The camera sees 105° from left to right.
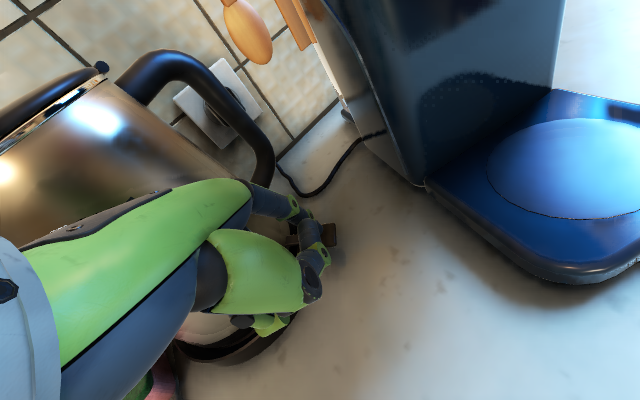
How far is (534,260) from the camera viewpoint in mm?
148

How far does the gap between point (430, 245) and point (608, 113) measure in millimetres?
154

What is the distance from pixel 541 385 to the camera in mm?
134

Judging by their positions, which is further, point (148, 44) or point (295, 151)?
point (295, 151)

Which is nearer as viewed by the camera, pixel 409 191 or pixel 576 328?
pixel 576 328

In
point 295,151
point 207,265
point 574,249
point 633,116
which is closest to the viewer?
point 207,265

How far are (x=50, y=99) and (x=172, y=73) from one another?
0.099m

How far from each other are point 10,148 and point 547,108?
1.126 feet

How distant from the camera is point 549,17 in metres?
0.171

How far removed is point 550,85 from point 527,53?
0.052 m

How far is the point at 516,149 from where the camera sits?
0.193m

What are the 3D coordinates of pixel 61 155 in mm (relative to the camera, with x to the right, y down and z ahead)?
(-128, -22, 123)

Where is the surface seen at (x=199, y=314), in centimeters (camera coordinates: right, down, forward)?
(-9.0, 8.6, 18.7)

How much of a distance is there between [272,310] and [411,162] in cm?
16.9

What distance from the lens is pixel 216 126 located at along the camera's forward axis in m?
0.338

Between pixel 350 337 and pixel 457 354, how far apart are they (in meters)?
0.074

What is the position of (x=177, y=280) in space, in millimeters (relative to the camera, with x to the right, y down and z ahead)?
(-35, 20, 61)

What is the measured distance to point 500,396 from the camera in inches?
5.46

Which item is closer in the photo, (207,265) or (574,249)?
(207,265)

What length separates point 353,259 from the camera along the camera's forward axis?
0.236 metres

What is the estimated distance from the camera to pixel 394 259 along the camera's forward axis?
0.711 ft

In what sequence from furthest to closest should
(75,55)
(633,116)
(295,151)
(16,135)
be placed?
(295,151) → (75,55) → (633,116) → (16,135)

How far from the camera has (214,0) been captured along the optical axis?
0.296 meters
